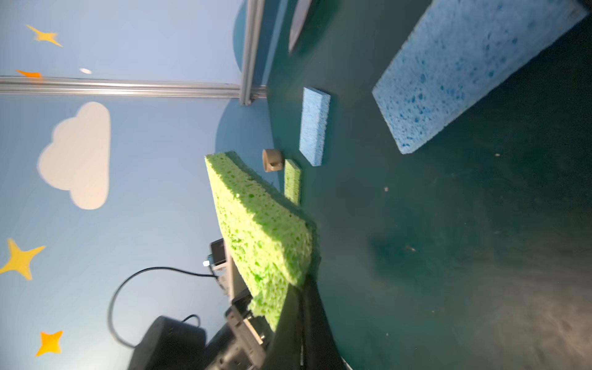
(1) Compare the depth of point 360,226 and point 503,34; which is closer to the camera?
Solution: point 503,34
(2) Tell me whether point 537,357 is closer to the camera than point 92,296. True or false?
Solution: true
(3) For this image, determine the depth of point 74,41.
Solution: approx. 20.2 inches
